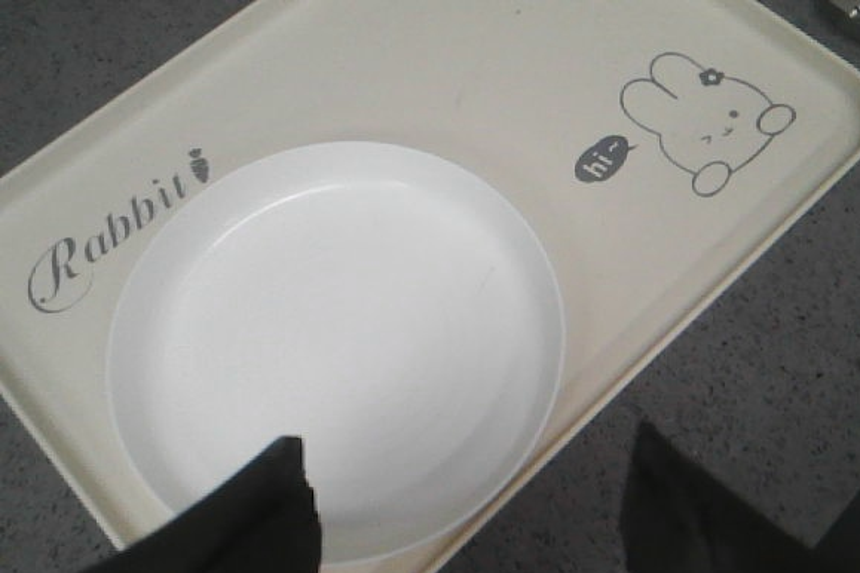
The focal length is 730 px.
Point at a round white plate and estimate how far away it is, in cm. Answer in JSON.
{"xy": [351, 297], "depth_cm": 31.6}
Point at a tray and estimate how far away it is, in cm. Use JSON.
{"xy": [658, 144], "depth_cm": 34.3}
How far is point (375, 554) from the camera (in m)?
0.266
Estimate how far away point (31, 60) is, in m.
0.379
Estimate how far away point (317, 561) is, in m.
0.112
